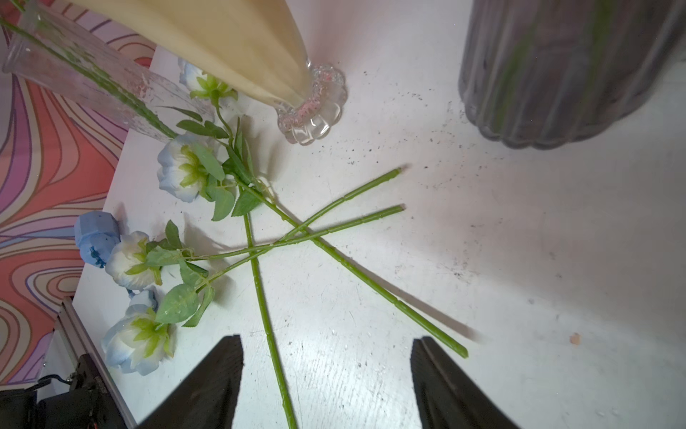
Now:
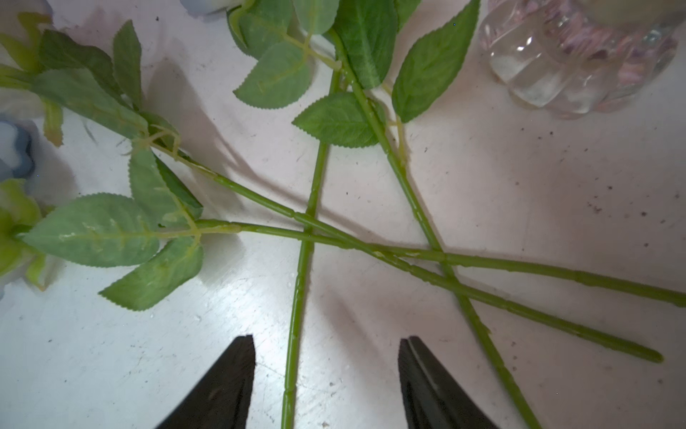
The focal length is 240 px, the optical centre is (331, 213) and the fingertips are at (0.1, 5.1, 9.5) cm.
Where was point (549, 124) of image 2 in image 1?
[320, 143]
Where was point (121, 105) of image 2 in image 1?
[171, 250]
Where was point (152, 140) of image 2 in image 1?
[184, 256]
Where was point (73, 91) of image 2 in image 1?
[157, 256]
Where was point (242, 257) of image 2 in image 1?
[235, 286]
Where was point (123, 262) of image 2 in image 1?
[190, 313]
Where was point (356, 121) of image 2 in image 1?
[251, 198]
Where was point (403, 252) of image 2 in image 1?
[285, 237]
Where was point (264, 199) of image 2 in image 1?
[232, 252]
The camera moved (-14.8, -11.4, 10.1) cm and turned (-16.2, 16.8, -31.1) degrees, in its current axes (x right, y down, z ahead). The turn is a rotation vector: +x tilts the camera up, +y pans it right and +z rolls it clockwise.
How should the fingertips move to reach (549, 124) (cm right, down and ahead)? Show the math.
Same point in image 1: (320, 143)
Lens distortion: small
With the camera's turn undone = (320, 143) rotated by (16.2, -16.8, 31.1) degrees = (309, 44)
Disparity in x = 309 − 549 = -240 px
Pixels from centre = 309 − 331 = -22 px
Depth = (focal length × move right − pixels from centre × move ahead) ÷ disparity = (240 × (-14.8) − (-22) × 10.1) ÷ (-240) = (-3552 − (-222.2)) ÷ (-240) = -3329.8 ÷ (-240) = 13.9 cm
Right of the camera ≈ 12.7 cm
Down from the camera ≈ -4.8 cm
Offset = (right, down, depth) − fingertips = (12.7, -4.8, 13.9) − (0.1, 5.1, 9.5) = (12.6, -9.9, 4.4) cm
Between the fingers? no
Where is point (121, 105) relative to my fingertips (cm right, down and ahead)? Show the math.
Same point in image 1: (171, 250)
Lens distortion: small, but non-square pixels can throw off triangulation
Depth ≈ 12.8 cm
Right of the camera ≈ -11.2 cm
Down from the camera ≈ -5.4 cm
Offset = (right, down, depth) − fingertips = (-11.2, -5.4, 12.8) − (0.1, 5.1, 9.5) = (-11.3, -10.5, 3.3) cm
Between the fingers? no
